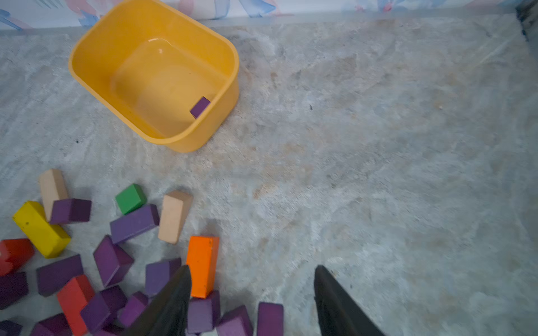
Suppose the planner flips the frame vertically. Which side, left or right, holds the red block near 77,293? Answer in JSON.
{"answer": "left"}
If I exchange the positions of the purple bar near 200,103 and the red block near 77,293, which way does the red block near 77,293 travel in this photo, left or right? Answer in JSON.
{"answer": "right"}
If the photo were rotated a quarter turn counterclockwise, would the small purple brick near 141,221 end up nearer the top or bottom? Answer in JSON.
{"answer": "bottom"}
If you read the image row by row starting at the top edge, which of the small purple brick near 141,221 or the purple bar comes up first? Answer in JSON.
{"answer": "the purple bar"}
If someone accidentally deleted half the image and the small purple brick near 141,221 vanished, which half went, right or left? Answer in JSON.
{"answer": "left"}
